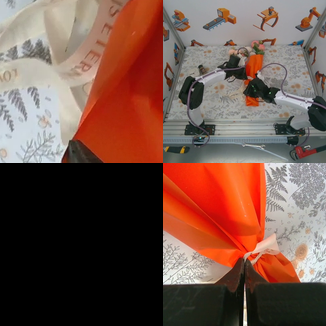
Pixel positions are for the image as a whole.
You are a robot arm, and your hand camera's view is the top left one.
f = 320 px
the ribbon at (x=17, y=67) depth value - 0.261 m
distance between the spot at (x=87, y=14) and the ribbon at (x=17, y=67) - 0.075 m
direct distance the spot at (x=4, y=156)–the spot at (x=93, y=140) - 0.133 m
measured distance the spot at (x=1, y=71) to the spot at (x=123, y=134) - 0.134 m
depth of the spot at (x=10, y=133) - 0.275 m
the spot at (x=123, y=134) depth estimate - 0.181 m
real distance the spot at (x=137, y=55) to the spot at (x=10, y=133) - 0.152 m
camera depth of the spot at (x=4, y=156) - 0.283 m
